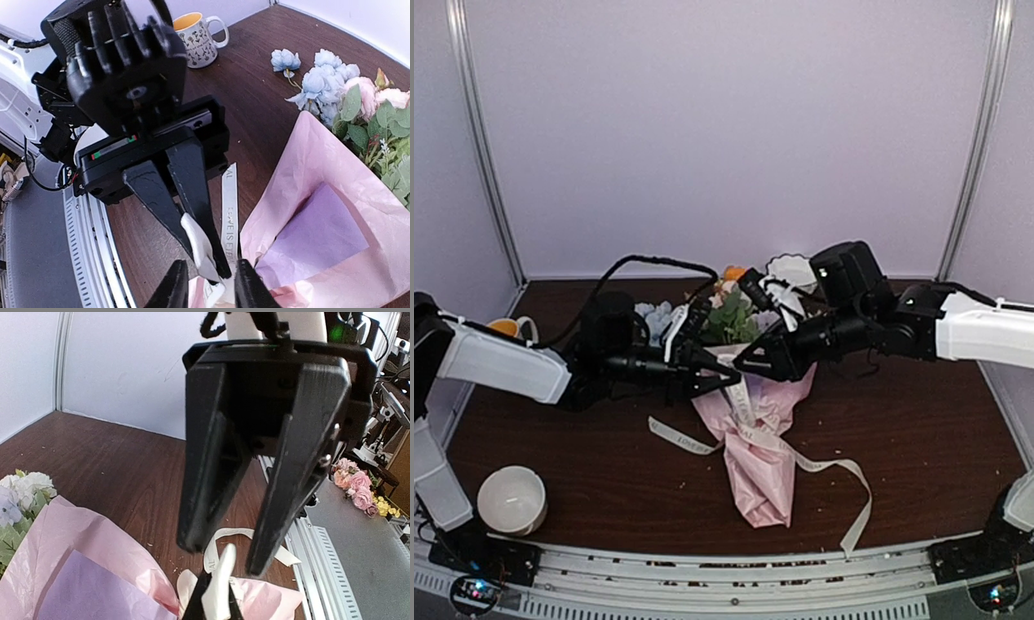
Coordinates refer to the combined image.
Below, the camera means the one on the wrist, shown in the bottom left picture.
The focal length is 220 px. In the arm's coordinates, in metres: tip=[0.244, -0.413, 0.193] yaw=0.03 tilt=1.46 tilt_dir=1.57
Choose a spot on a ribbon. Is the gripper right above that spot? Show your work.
Ribbon: at (211, 558)
Going straight down, the gripper lands at: (212, 584)
Gap right in the picture ≈ 0.041 m
Gap up in the picture ≈ 0.149 m
Picture right, in the arm's axes = (cos(yaw), sin(yaw)) = (cos(0.03), sin(0.03)) = (1.000, 0.030)
Picture up, in the arm's axes = (-sin(yaw), cos(yaw)) = (-0.030, 1.000)
Move = gap right × picture right + gap up × picture up = 0.041 × (1.000, 0.030) + 0.149 × (-0.030, 1.000) = (0.037, 0.150) m
Goal = tip + move = (0.244, -0.413) + (0.037, 0.150) = (0.281, -0.263) m
Length of the move = √(0.037² + 0.150²) = 0.154 m
Lined up (within 0.02 m)? 0.154 ≥ 0.02, so no
